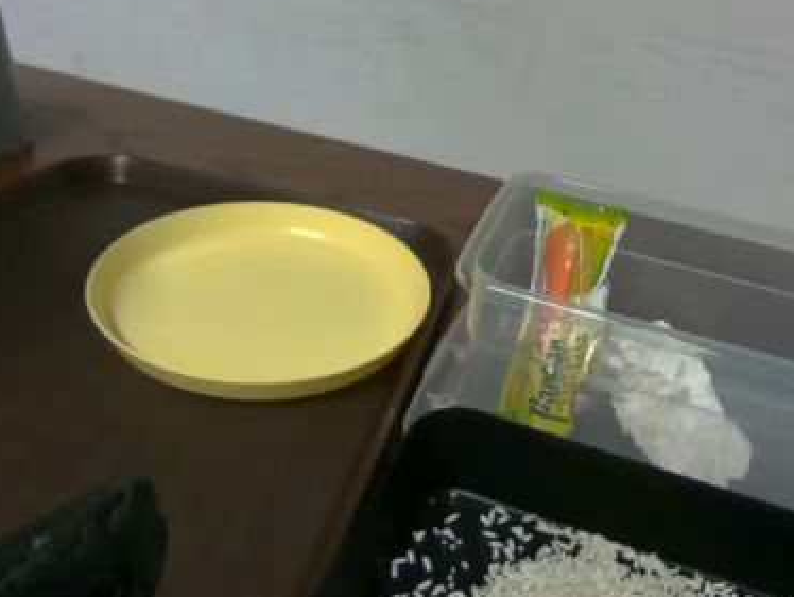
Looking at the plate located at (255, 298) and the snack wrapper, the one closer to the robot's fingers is the snack wrapper.
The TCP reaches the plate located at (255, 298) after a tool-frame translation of 5.4 in left, 4.2 in down and 11.3 in forward.
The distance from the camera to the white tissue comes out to 12.9 in.
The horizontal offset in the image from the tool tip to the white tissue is 3.8 in right.
